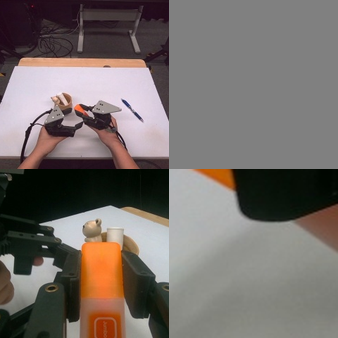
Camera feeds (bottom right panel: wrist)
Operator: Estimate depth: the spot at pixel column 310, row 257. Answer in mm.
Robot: 244 mm
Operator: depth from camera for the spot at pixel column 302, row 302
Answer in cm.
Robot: 21.2 cm
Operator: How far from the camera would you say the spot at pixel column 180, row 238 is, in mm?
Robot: 241 mm
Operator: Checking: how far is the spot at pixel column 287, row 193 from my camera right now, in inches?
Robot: 2.9 in
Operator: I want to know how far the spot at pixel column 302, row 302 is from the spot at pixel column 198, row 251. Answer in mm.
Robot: 76 mm
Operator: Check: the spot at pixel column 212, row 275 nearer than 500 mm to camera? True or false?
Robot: true
